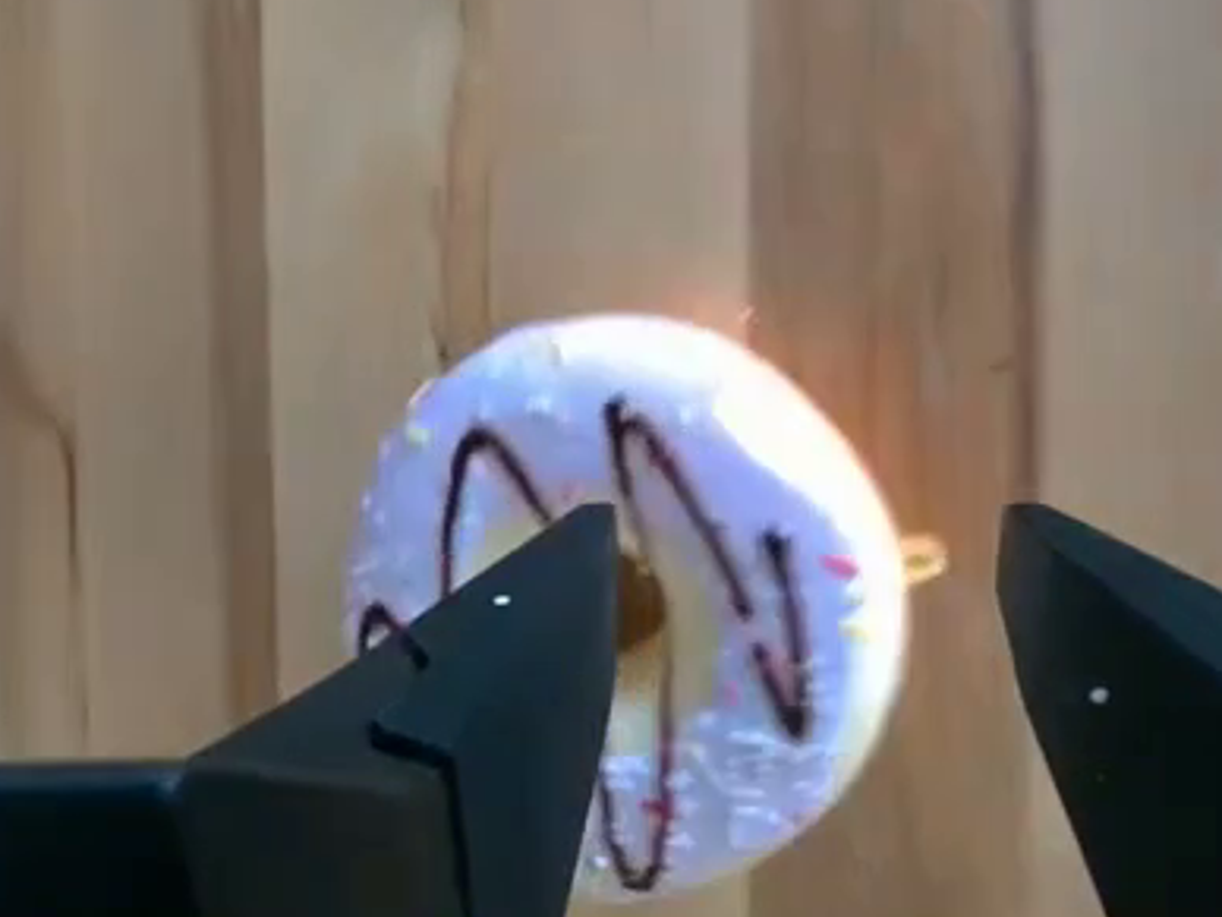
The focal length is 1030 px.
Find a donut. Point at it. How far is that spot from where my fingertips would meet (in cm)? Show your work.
Where the fingertips would meet: pixel (826, 545), depth ≈ 10.9 cm
Donut: pixel (618, 411), depth ≈ 13.6 cm
Forward = object depth − fingertip depth = 13.6 − 10.9 = 2.7 cm
Right of the fingertips ≈ -2.5 cm
Down from the fingertips ≈ -1.3 cm
Total distance = √(forward² + right² + down²) = √(2.7² + (-2.5)² + (-1.3)²) = 3.9 cm
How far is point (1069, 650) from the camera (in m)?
0.089
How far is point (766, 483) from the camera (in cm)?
13.2
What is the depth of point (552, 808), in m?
0.080
